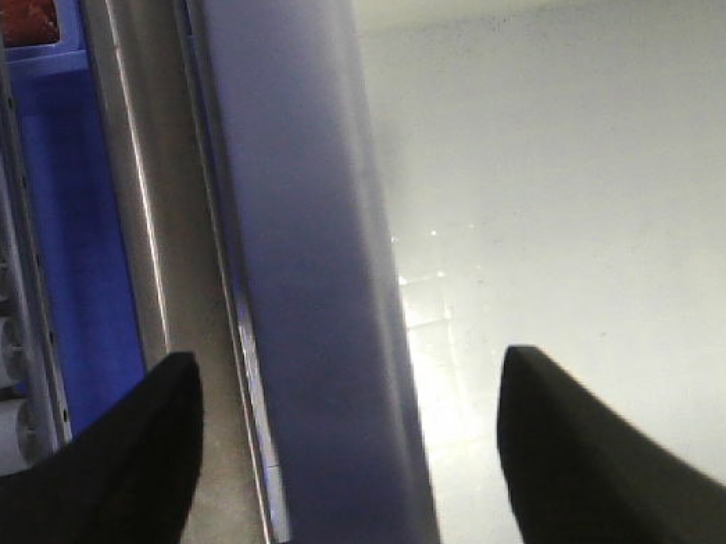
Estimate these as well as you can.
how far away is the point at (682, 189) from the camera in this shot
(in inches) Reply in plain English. Relative to the camera, the point at (682, 189) sits at a depth of 12.2 in.
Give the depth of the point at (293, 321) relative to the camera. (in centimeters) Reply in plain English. The distance between the lens and the point at (293, 321) is 8.1 cm.
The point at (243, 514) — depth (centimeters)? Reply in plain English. The point at (243, 514) has a depth from the camera of 27.8 cm.
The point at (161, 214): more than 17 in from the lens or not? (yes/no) No
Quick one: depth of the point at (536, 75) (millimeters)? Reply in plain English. The estimated depth of the point at (536, 75) from the camera is 299 mm.
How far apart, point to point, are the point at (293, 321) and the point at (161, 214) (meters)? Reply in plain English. The direct distance between the point at (293, 321) and the point at (161, 214) works out to 0.211 m.
